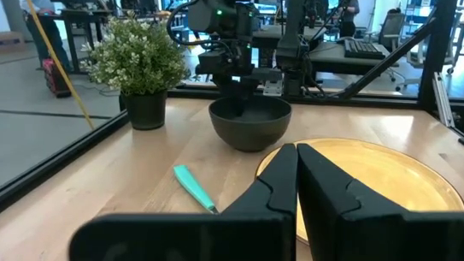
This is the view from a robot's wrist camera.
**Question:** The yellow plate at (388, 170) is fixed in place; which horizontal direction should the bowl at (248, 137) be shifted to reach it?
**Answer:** right

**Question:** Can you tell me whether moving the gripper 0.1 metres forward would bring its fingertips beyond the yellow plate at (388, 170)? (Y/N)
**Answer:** N

